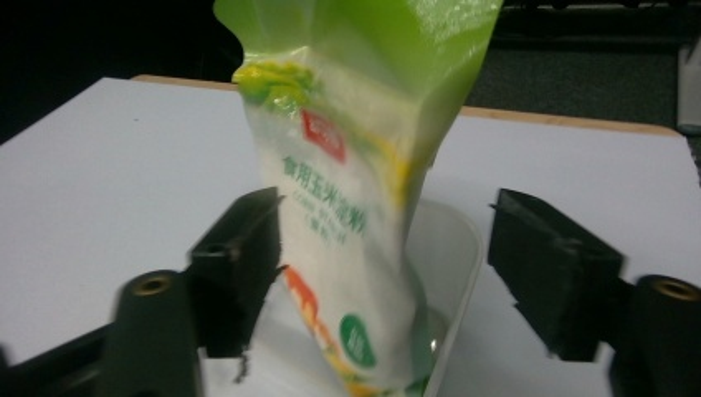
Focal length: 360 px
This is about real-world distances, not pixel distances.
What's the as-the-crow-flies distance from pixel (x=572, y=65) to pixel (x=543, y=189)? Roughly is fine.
Looks like 151 centimetres.
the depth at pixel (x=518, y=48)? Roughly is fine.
That's 163 centimetres.
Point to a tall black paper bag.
No tall black paper bag in view, so I can't say.
